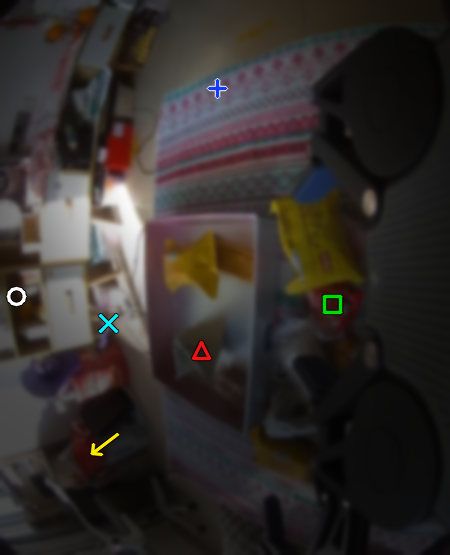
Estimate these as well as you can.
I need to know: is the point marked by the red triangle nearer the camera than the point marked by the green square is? No
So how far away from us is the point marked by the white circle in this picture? 85.9 cm
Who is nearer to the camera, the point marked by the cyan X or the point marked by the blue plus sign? The point marked by the blue plus sign
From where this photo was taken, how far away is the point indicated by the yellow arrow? 106.1 cm
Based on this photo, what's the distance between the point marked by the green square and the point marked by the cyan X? 119.6 cm
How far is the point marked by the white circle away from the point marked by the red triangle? 111.5 cm
